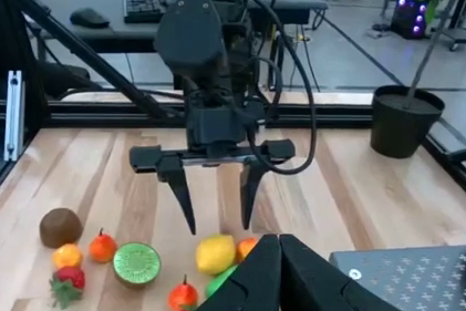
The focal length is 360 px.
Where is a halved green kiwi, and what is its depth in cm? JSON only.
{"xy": [137, 259], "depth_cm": 39.2}
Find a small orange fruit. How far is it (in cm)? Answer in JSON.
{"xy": [65, 256], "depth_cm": 39.8}
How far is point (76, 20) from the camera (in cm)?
97.4
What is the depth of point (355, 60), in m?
3.917
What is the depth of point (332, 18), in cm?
524.7
